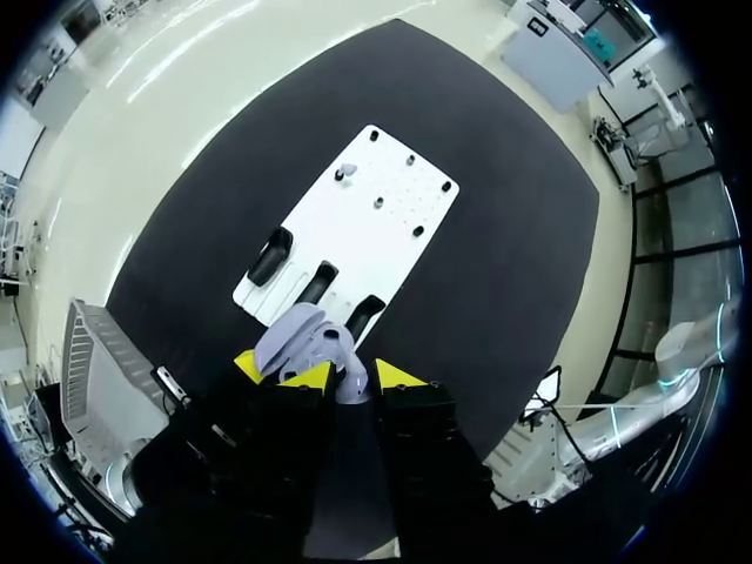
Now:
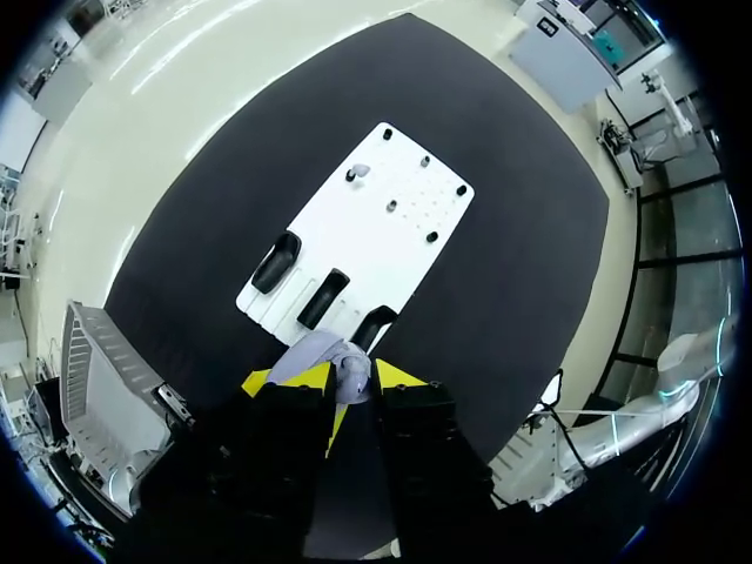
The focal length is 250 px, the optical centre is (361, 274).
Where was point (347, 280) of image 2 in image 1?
[336, 271]
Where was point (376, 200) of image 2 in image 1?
[364, 197]
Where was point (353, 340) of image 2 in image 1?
[343, 331]
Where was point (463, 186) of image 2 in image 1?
[448, 182]
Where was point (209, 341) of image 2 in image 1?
[207, 335]
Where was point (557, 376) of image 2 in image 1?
[555, 373]
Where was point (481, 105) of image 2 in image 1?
[466, 105]
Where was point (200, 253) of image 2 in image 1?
[199, 251]
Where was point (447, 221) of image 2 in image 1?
[432, 216]
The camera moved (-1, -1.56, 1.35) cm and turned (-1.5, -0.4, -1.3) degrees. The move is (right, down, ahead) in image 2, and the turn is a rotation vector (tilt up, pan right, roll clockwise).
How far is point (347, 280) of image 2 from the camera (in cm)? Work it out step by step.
Match in image 1: (336, 271)
Lens distortion: small
Corrected for the turn = (336, 271) rotated by (1.5, 0.4, 1.3) degrees = (338, 264)
Parallax in y = 264 - 280 = -16 px
Pixels from centre = 264 - 274 = -10 px
Depth = (focal length * move down - pixels from centre * move ahead) / parallax = (250 * (-1.56) - (-10) * 1.35) / (-16) = (-390 - (-13.5)) / (-16) = -376.5 / (-16) = 23.5 cm
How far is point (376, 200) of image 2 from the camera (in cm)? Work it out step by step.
Match in image 1: (364, 197)
Lens distortion: small
Corrected for the turn = (364, 197) rotated by (1.5, 0.4, 1.3) degrees = (368, 190)
Parallax in y = 190 - 200 = -10 px
Pixels from centre = 190 - 274 = -84 px
Depth = (focal length * move down - pixels from centre * move ahead) / parallax = (250 * (-1.56) - (-84) * 1.35) / (-10) = (-390 - (-113.4)) / (-10) = -276.6 / (-10) = 27.7 cm
